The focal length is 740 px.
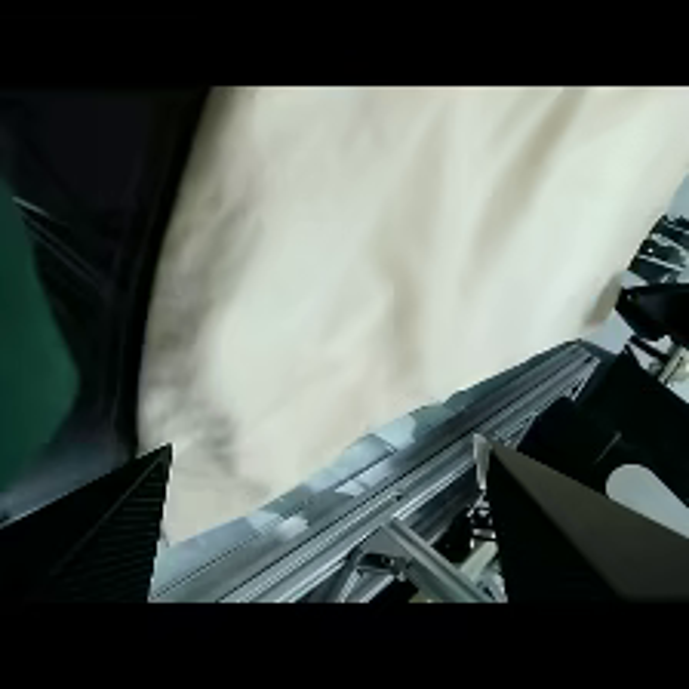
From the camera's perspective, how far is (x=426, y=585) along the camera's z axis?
0.488 m

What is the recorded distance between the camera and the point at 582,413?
0.780 m

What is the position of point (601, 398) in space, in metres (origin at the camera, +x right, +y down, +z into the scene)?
(0.729, 0.111, 1.921)

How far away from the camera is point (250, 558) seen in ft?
1.398

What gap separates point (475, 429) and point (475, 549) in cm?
19.4

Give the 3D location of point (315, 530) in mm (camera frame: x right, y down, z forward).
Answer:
(-4, 111, 467)

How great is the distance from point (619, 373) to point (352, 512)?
159.4 centimetres

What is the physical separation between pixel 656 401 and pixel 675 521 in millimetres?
1253

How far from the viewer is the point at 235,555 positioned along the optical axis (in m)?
0.420

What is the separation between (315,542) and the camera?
465 mm

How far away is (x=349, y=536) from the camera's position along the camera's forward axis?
18.97 inches

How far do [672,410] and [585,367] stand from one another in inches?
42.85

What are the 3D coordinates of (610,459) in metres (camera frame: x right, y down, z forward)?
(0.292, 0.105, 0.745)

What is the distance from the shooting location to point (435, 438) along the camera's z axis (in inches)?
23.33

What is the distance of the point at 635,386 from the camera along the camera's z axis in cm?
187.1

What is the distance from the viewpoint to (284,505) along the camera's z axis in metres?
0.456

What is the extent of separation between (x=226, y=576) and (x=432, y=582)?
5.85 inches
